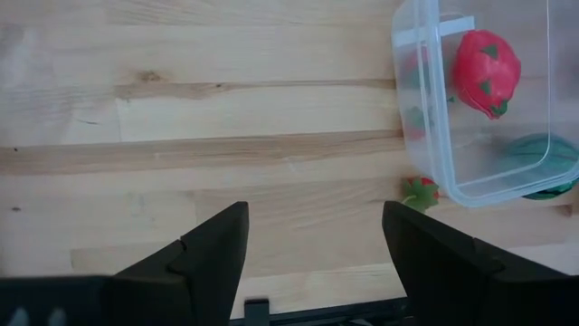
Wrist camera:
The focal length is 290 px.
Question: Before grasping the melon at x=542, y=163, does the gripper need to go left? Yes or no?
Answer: no

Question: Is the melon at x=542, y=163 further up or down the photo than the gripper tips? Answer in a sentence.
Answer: The melon at x=542, y=163 is further up in the photo.

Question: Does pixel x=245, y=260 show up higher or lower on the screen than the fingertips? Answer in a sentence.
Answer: In the picture, pixel x=245, y=260 appears lower than the fingertips.

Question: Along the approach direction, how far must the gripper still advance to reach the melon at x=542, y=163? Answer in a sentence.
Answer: The forward distance from the fingertips along the tool axis to the melon at x=542, y=163 is 144 mm.

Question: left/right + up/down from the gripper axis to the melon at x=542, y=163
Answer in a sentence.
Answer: To line the gripper up with the melon at x=542, y=163 in its own frame, it should move 209 mm to the right and 29 mm down.

